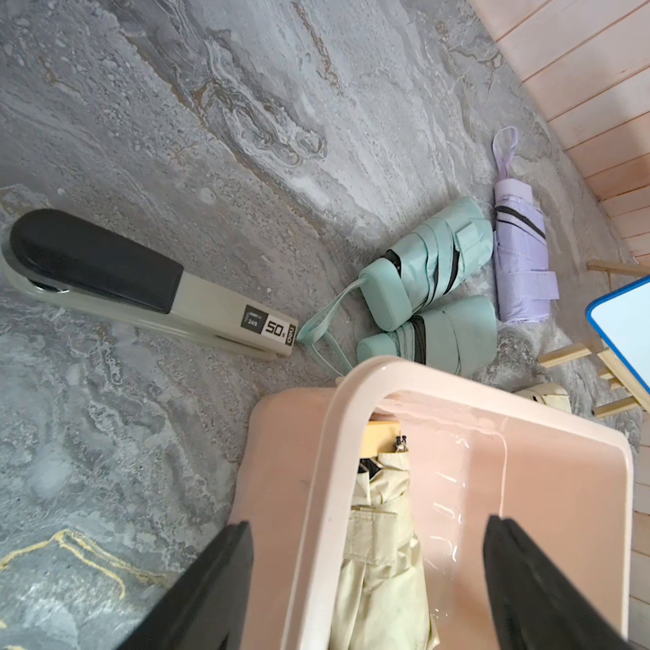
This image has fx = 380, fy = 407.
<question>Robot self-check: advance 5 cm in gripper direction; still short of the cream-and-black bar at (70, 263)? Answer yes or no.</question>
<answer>yes</answer>
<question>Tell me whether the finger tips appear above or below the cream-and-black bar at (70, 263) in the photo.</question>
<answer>below</answer>
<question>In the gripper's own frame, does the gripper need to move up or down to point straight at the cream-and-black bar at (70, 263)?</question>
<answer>up</answer>
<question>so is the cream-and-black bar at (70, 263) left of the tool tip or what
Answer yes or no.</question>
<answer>yes</answer>
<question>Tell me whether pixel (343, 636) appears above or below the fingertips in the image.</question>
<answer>below</answer>
